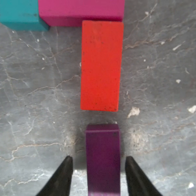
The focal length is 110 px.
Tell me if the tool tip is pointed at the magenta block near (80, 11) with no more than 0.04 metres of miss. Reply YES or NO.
NO
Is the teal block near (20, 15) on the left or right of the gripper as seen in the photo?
Left, I think.
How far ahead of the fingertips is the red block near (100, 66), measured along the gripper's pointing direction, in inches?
Approx. 0.7 inches.
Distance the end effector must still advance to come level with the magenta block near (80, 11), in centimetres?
3.0 centimetres forward.
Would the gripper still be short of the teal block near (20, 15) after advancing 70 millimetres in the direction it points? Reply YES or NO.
NO
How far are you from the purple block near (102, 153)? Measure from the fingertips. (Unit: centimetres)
It's 1.2 centimetres.
